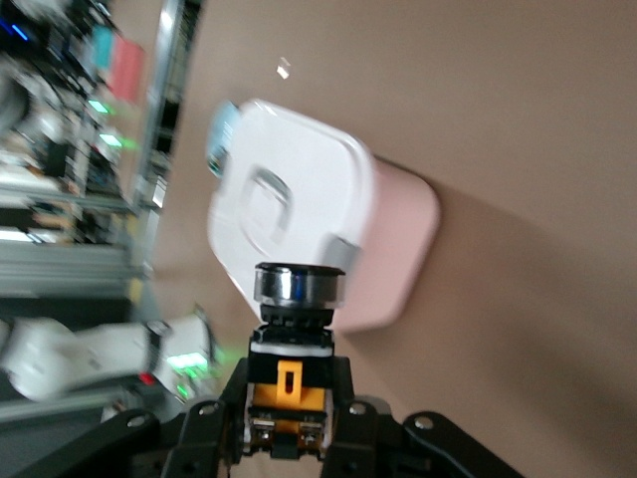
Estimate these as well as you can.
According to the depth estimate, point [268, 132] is four hundred seventy-six millimetres from the camera.
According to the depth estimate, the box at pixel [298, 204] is four hundred twelve millimetres from the camera.
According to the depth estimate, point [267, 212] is four hundred sixty-five millimetres from the camera.
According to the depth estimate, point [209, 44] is one thousand one hundred sixty-five millimetres from the camera.
